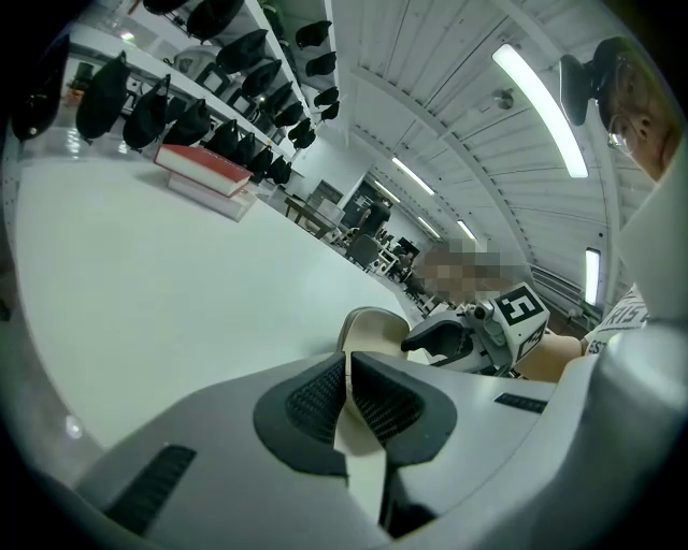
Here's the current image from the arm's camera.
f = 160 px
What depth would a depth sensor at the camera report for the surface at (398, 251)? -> The estimated depth of the surface at (398, 251) from the camera is 4.71 metres.
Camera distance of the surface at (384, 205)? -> The photo places the surface at (384, 205) at a depth of 3.44 metres.
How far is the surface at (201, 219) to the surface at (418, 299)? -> Measured in 3D, the distance from the surface at (201, 219) to the surface at (418, 299) is 5.53 metres.
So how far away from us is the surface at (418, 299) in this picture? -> The distance from the camera to the surface at (418, 299) is 4.99 metres.
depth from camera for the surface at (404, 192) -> Seen from the camera, the surface at (404, 192) lies at a depth of 4.29 metres.
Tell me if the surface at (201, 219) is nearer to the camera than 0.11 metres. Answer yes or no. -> no
